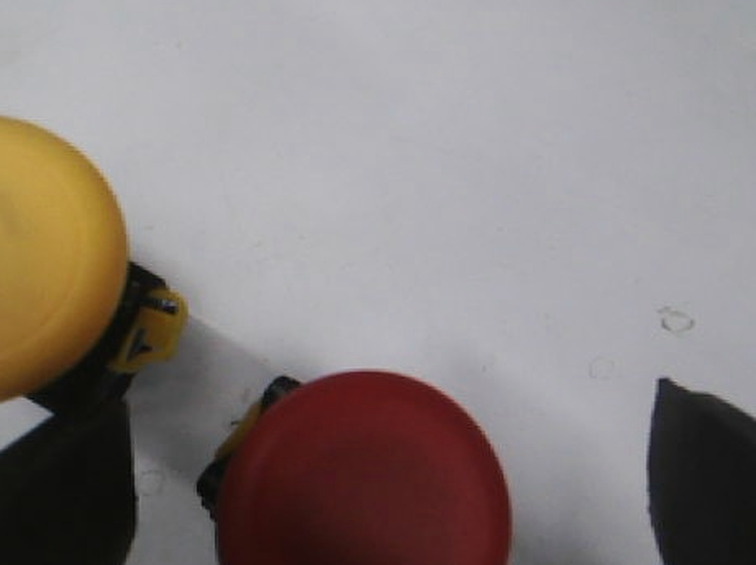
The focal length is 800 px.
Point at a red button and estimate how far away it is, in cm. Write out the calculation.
Position in the image: (364, 497)
Edges: (218, 527), (509, 527)
Size in pixels = 509 - 218 = 291 px
Real size: about 3.8 cm
Distance from the camera = focal length * real size / size in pixels = 800 * 3.8 / 291 = 10.4 cm
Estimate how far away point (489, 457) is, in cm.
10.9
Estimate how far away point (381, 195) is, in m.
0.194
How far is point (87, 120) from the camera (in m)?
0.184
